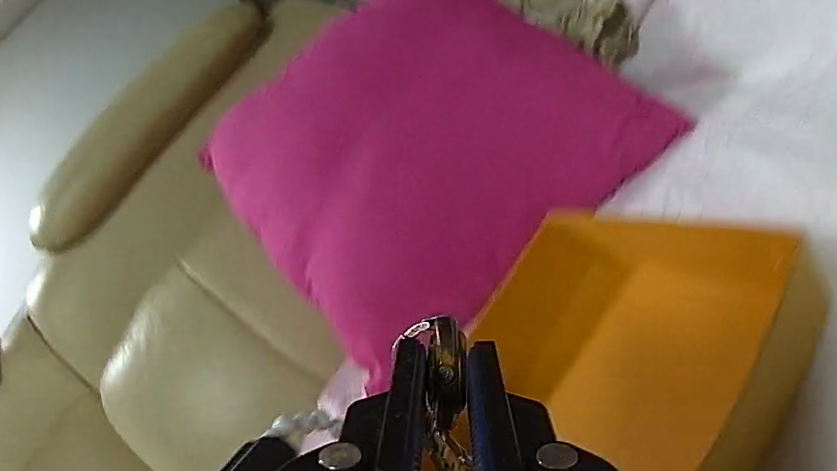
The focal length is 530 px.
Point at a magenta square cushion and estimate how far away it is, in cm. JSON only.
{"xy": [409, 152], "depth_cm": 45.0}
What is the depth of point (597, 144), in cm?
43.8
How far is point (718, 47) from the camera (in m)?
0.459
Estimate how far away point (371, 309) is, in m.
0.440
